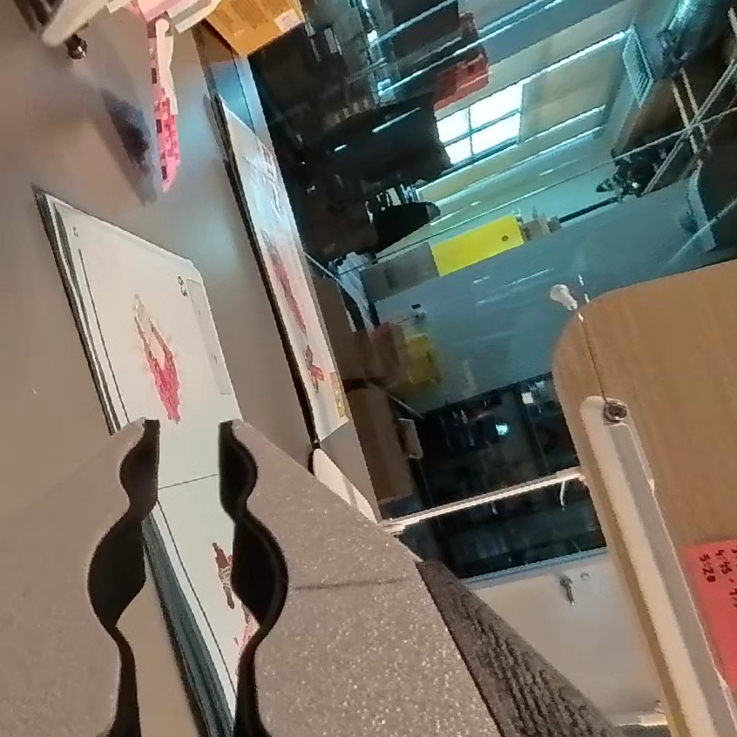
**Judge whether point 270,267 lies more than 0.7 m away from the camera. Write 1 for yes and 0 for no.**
0

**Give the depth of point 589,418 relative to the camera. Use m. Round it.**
Approx. 0.44 m.

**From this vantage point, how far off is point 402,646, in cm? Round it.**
Approx. 8 cm.

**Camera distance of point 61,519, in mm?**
Approx. 94 mm.

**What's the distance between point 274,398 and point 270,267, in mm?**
Approx. 114 mm.

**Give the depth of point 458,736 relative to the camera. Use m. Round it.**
Approx. 0.07 m.

